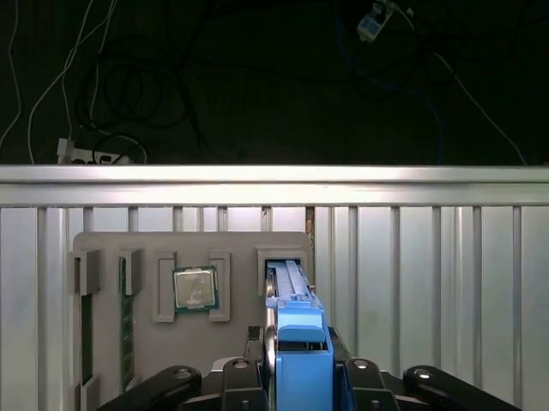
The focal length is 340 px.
When shrinking the frame from the right edge only, which survives the crop longest, the disk or the chip seen at column 196, row 287? Format: JSON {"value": "the chip"}
Sweeping your eyes left to right across the picture, which one do you see second, the chip seen at column 196, row 287 or the disk? Format: JSON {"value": "the disk"}
If the gripper traveled in a straight line from the camera to each object, which trip would be longer, the chip seen at column 196, row 287 or the disk? Format: JSON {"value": "the chip"}
